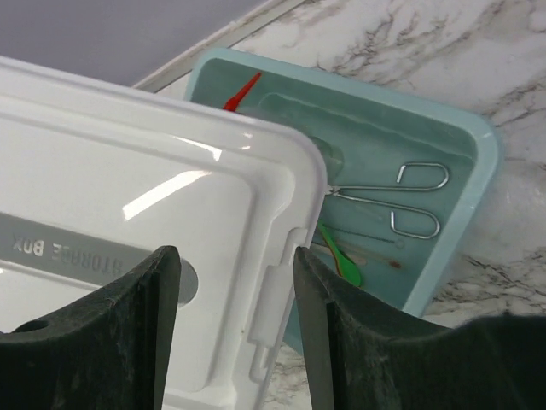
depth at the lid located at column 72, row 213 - 22 cm
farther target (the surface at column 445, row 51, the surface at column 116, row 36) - The surface at column 116, row 36
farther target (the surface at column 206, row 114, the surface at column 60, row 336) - The surface at column 206, row 114
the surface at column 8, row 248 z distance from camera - 22 cm
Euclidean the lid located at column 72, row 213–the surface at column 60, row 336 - 18 cm
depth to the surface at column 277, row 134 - 20 cm
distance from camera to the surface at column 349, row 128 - 42 cm
